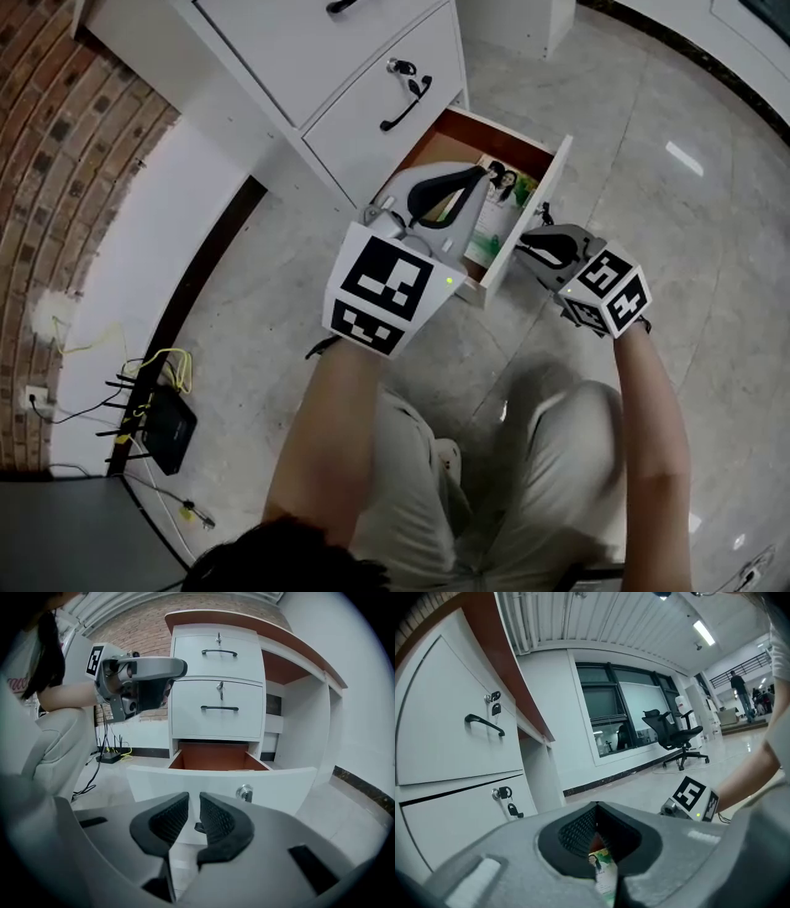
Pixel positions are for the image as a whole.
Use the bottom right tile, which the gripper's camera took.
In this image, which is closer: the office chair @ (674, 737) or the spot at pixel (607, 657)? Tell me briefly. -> Going with the office chair @ (674, 737).
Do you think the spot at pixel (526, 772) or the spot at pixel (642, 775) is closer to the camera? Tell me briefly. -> Going with the spot at pixel (526, 772).
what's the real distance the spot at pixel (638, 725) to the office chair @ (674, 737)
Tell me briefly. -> They're about 3.6 feet apart.
